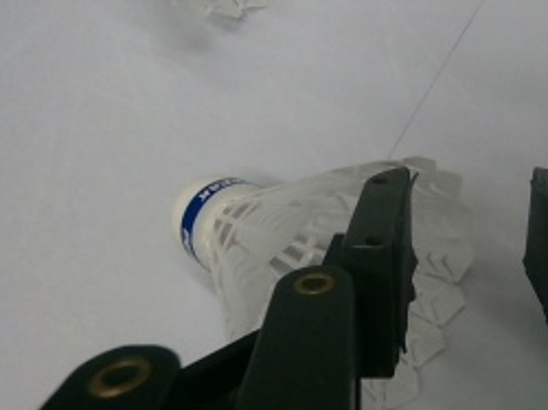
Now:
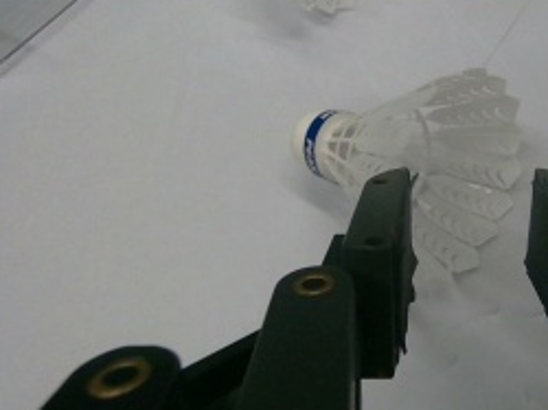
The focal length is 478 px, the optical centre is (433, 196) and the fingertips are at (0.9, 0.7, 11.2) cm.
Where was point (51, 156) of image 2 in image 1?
out of view
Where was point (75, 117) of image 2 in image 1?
out of view
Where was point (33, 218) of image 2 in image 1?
out of view
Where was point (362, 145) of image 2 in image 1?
[243, 235]
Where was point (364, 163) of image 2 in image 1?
[237, 259]
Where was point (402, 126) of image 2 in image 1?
[306, 213]
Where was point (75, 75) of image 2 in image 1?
out of view
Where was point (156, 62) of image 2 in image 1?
[34, 88]
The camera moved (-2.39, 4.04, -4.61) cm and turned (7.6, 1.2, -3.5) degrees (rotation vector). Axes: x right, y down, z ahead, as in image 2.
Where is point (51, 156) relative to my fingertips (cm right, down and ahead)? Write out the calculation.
In image 1: out of view, so can't triangulate
Depth ≈ 22.1 cm
Right of the camera = (x - centre x) * depth / focal length = (51 - 433) * 22.1 / 478 = -17.7 cm
Down from the camera = (y - centre y) * depth / focal length = (156 - 196) * 22.1 / 478 = -1.8 cm
From the fingertips = (right, down, depth) - fingertips = (-17.7, -1.8, 22.1) - (0.9, 0.7, 11.2) = (-18.6, -2.5, 10.9) cm
Between the fingers? no
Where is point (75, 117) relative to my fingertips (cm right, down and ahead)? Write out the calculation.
In image 1: out of view, so can't triangulate
Depth ≈ 23.1 cm
Right of the camera ≈ -17.5 cm
Down from the camera ≈ -3.9 cm
From the fingertips = (right, down, depth) - fingertips = (-17.5, -3.9, 23.1) - (0.9, 0.7, 11.2) = (-18.4, -4.6, 11.9) cm
Between the fingers? no
